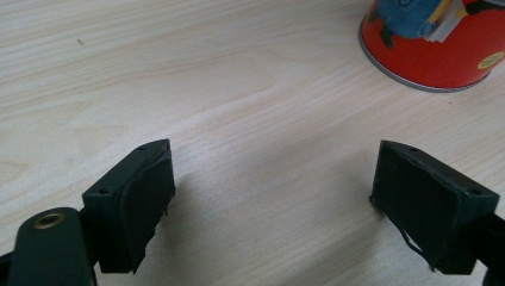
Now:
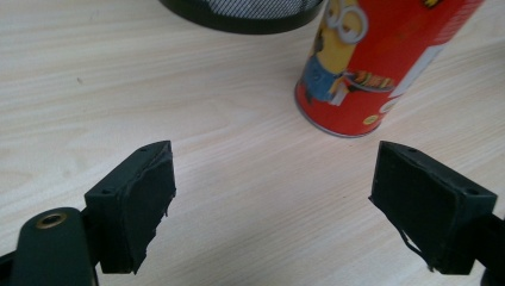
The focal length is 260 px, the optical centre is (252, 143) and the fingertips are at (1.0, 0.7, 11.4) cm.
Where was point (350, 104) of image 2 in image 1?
[464, 36]
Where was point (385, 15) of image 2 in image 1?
out of view
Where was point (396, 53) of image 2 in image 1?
out of view
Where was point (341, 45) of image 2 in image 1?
out of view
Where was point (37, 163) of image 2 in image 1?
[33, 150]
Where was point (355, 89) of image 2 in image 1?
[481, 9]
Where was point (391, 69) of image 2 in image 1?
out of view
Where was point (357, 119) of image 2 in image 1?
[470, 61]
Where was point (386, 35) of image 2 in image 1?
out of view
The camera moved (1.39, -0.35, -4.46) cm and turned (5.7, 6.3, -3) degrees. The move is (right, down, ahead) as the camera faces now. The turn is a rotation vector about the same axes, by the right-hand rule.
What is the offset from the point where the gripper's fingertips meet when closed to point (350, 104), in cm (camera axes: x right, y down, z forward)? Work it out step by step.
Same point in image 1: (464, 36)
Lens distortion: small
With the camera's turn undone = (464, 36) rotated by (-5.7, -6.3, 3) degrees = (419, 81)
Shift in x = 419 - 350 = 69 px
Pixels from centre = 419 - 252 = 167 px
Depth = (focal length * move right - pixels from centre * move ahead) / shift = (260 * 1.39 - 167 * (-4.46)) / 69 = (361.4 - (-744.82)) / 69 = 1106.22 / 69 = 16.0 cm
Right of the camera = (x - centre x) * depth / focal length = (350 - 252) * 16.0 / 260 = 6.0 cm
Down from the camera = (y - centre y) * depth / focal length = (104 - 143) * 16.0 / 260 = -2.4 cm
From the fingertips = (right, down, depth) - fingertips = (6.0, -2.4, 16.0) - (1.0, 0.7, 11.4) = (5.0, -3.1, 4.6) cm
If I closed now, would that point be between the fingertips? no
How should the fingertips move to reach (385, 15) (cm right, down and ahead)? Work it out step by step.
Same point in image 1: out of view, so can't triangulate
Depth by eye: about 11.7 cm
Right of the camera = (x - centre x) * depth / focal length = (385 - 252) * 11.7 / 260 = 6.0 cm
Down from the camera = (y - centre y) * depth / focal length = (15 - 143) * 11.7 / 260 = -5.8 cm
From the fingertips = (right, down, depth) - fingertips = (6.0, -5.8, 11.7) - (1.0, 0.7, 11.4) = (5.0, -6.5, 0.3) cm
If I closed now, would that point be between the fingertips? no
